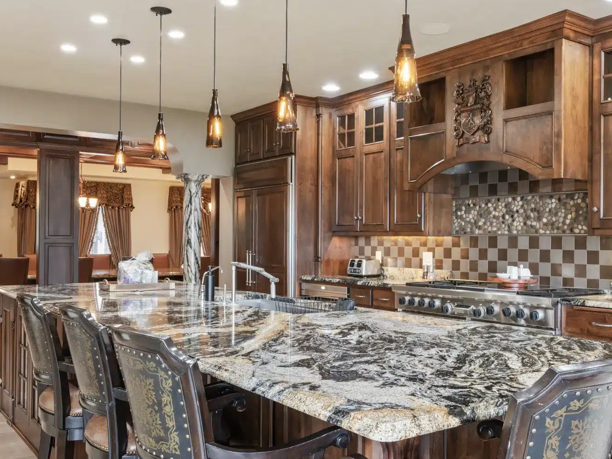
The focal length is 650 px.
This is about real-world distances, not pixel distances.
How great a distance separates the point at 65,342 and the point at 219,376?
227 centimetres

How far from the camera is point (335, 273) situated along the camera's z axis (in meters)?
6.58

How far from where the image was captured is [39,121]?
21.2 feet

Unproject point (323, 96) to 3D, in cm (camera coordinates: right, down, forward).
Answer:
(18, -130, 647)

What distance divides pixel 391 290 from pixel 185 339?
10.5 feet

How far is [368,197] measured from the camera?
5.99 metres

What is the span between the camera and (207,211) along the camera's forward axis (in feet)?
45.3

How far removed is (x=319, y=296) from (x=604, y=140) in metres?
2.95

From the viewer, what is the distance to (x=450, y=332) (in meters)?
2.51

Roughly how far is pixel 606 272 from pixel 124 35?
3.74 meters

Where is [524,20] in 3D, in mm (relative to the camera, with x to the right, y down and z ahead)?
(1426, -1357, 4218)

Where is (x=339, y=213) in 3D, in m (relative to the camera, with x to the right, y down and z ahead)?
(0.34, -0.15, 6.38)

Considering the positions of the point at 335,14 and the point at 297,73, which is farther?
the point at 297,73

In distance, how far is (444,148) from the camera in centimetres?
497

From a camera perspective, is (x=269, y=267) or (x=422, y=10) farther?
(x=269, y=267)

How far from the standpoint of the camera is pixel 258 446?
2213 millimetres

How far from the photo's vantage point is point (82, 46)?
497 cm

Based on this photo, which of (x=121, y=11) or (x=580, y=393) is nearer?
(x=580, y=393)

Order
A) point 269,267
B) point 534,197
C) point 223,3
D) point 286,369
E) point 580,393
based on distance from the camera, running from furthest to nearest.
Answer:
point 269,267
point 534,197
point 223,3
point 286,369
point 580,393

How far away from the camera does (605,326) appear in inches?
144

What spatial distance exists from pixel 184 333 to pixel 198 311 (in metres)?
0.77

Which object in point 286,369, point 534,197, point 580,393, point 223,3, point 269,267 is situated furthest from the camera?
point 269,267

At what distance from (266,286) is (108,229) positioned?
8229 mm
